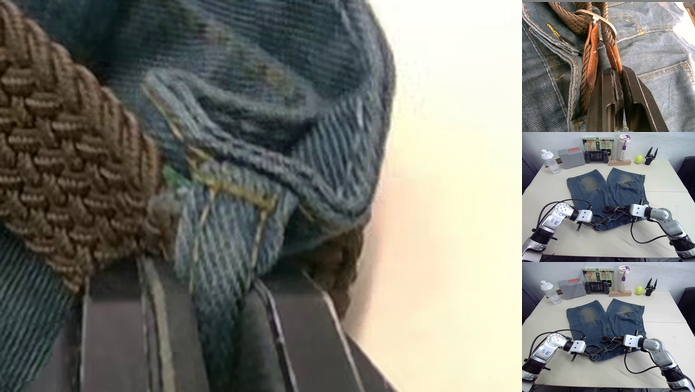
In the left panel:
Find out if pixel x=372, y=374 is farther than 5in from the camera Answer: No
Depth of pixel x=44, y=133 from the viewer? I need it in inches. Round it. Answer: About 3in.
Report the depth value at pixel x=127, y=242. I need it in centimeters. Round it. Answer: Estimated at 9cm.
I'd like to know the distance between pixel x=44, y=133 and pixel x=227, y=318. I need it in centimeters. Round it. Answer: That's roughly 3cm.
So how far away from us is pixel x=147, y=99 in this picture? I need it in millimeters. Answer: Maybe 94mm.
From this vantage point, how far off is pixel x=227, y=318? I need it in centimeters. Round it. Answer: Approximately 8cm.
